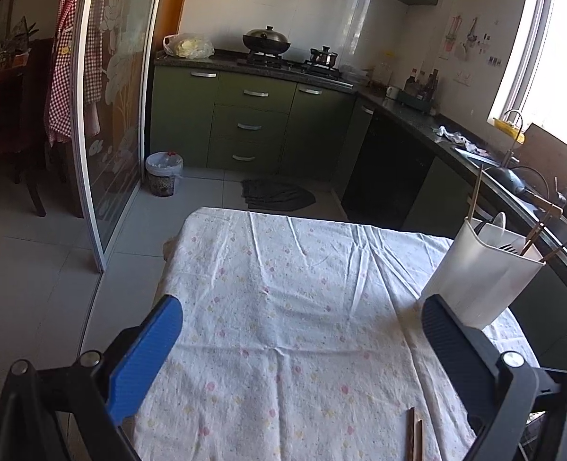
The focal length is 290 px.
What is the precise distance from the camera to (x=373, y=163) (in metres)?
1.516

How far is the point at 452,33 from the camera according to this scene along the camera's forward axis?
55.60 inches

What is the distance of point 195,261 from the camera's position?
39.7 cm

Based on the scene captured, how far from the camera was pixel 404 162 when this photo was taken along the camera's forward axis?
1223 mm

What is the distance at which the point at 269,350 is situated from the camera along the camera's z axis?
0.311 meters

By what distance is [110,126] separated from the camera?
3.510 ft

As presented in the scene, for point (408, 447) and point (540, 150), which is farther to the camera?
point (540, 150)

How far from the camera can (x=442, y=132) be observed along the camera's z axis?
45.48 inches

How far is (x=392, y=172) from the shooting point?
1.328 metres

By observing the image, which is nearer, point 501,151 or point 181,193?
point 501,151

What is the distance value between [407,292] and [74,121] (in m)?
1.045

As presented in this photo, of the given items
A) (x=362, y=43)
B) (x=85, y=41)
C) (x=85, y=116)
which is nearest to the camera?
(x=85, y=41)

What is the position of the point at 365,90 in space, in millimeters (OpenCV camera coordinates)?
(549, -951, 1762)

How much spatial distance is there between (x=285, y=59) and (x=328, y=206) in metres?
1.195

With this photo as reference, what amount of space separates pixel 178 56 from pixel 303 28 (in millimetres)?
1009

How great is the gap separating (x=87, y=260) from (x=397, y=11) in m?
2.790

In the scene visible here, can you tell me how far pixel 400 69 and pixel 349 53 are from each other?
435 mm

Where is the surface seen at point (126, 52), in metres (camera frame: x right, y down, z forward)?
(-0.743, -0.807, 1.016)

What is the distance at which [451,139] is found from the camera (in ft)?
3.712

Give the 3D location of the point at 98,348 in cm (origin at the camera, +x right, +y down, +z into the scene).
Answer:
(-70.8, 45.2, 87.9)

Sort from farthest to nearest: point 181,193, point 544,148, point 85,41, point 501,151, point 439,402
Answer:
point 181,193 > point 501,151 > point 544,148 > point 85,41 > point 439,402

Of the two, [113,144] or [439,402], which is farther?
[113,144]

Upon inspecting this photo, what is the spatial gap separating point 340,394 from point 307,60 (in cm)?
218.5
